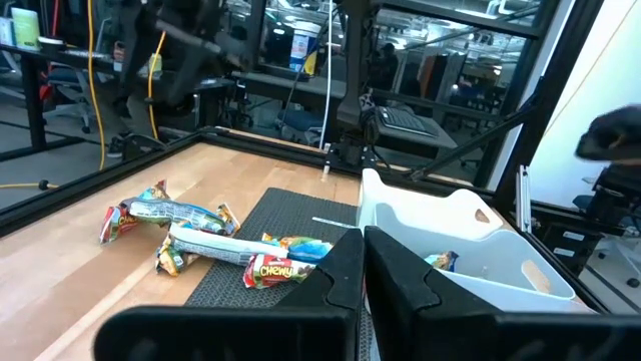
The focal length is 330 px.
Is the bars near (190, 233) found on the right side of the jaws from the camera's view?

No.

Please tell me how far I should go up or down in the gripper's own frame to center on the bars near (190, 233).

Down 12.6 centimetres.

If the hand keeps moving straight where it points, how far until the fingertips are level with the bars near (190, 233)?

Approx. 23.5 centimetres.

